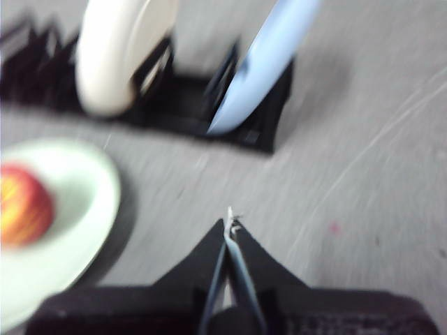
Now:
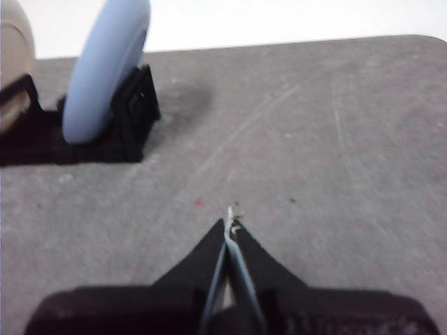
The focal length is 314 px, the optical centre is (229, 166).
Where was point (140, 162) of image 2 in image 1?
[271, 158]
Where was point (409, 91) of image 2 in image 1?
out of view
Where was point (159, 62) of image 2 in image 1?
hidden
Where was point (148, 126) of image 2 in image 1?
[280, 110]
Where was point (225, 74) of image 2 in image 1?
[367, 38]
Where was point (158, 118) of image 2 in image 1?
[289, 98]
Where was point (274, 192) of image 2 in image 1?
[421, 237]
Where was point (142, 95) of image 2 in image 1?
[284, 83]
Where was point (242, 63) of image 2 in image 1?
[388, 23]
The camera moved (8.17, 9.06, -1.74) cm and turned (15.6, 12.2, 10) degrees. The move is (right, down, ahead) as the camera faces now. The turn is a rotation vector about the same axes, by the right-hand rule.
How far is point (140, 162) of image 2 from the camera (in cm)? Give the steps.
In image 1: (271, 158)
Lens distortion: small
With the camera's turn undone = (271, 158) rotated by (-15.6, -12.2, -10) degrees = (210, 243)
Parallax in y = 243 − 162 = 81 px
Pixels from centre = 243 − 166 = 77 px
Depth = (focal length × move down − pixels from centre × move ahead) ÷ parallax = (314 × 9.06 − 77 × (-1.74)) ÷ 81 = (2844.84 − (-133.98)) ÷ 81 = 2978.82 ÷ 81 = 36.8 cm
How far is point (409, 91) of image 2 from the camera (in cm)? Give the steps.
In image 1: out of view, so can't triangulate
Depth by eye ≈ 47.2 cm
